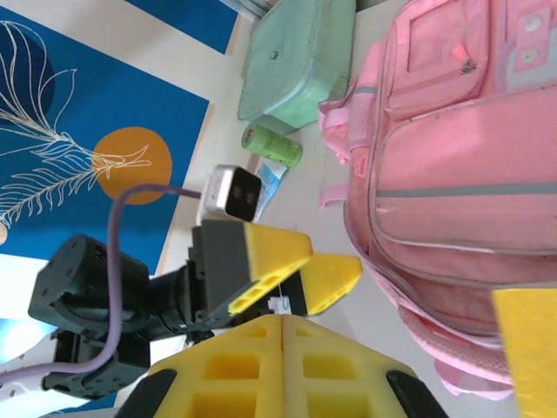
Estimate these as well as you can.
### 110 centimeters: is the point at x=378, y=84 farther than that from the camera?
No

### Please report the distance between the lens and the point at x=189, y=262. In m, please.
Roughly 0.220 meters from the viewpoint.

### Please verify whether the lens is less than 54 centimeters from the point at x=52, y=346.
Yes

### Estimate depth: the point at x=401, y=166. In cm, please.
Approximately 37.9 centimeters.

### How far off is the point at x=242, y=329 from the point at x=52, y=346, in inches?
12.5 inches

